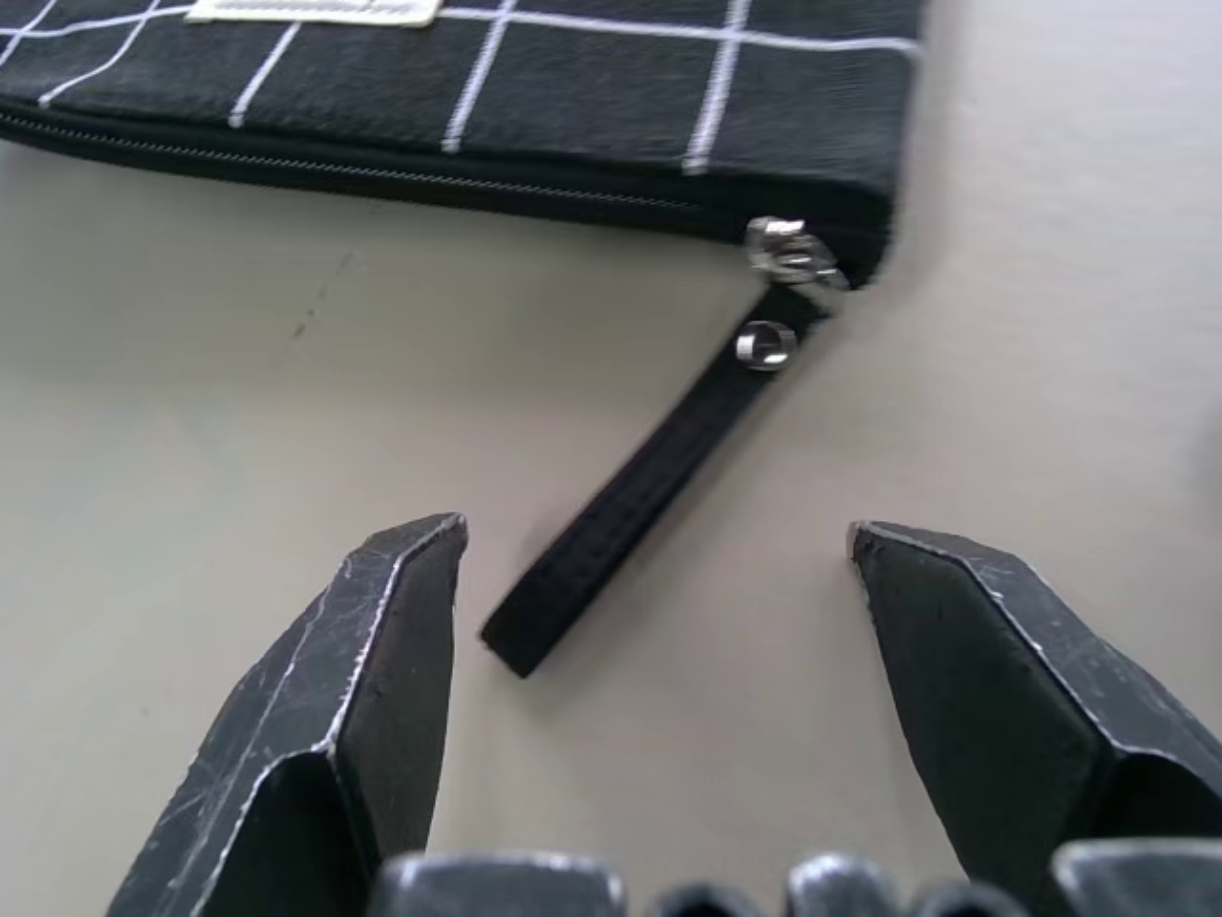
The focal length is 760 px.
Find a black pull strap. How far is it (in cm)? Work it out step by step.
Pixel: (583, 558)
Edges: (500, 656), (805, 299)
Apparent size = √((805 - 500)² + (656 - 299)²) = 470 px
True size ≈ 7.4 cm
Depth = focal length × true size / apparent size = 760 × 7.4 / 470 = 12.0 cm
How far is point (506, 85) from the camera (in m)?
0.127
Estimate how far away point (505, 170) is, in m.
0.124
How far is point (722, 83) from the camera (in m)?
0.119
